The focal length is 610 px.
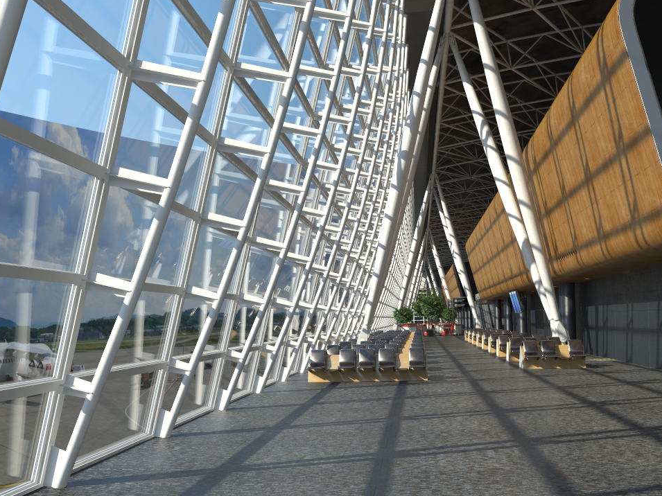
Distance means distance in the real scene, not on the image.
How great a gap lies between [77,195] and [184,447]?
149 inches

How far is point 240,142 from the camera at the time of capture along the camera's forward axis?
9187mm

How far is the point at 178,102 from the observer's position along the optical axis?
7.94 m

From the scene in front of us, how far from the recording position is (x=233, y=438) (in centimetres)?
862

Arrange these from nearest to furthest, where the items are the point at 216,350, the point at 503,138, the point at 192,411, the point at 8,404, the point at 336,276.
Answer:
1. the point at 8,404
2. the point at 192,411
3. the point at 216,350
4. the point at 336,276
5. the point at 503,138

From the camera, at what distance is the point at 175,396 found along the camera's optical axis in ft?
31.8

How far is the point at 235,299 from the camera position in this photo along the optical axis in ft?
37.8

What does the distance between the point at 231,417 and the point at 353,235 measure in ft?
32.9

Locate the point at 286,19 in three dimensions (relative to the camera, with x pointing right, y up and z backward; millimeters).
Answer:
(-796, 4094, -11577)

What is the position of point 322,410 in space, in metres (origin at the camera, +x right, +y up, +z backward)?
(-0.16, -3.01, -11.09)

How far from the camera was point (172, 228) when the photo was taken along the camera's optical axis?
844 centimetres

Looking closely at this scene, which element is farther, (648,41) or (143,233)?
(648,41)

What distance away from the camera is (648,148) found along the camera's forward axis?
12.7 metres

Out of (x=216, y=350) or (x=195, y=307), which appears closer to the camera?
(x=195, y=307)

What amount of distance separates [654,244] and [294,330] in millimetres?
9762

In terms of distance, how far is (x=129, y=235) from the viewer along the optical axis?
7304 millimetres

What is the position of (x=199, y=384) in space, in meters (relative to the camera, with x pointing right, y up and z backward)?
(-2.34, -2.41, -10.68)

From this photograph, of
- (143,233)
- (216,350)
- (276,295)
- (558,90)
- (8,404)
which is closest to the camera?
(8,404)

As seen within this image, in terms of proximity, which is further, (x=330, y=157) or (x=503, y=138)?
(x=503, y=138)

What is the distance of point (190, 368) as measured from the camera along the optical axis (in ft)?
29.0

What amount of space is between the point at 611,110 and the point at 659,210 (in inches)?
106

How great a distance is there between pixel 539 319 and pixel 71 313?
32.6 m

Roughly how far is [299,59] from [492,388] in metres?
8.55
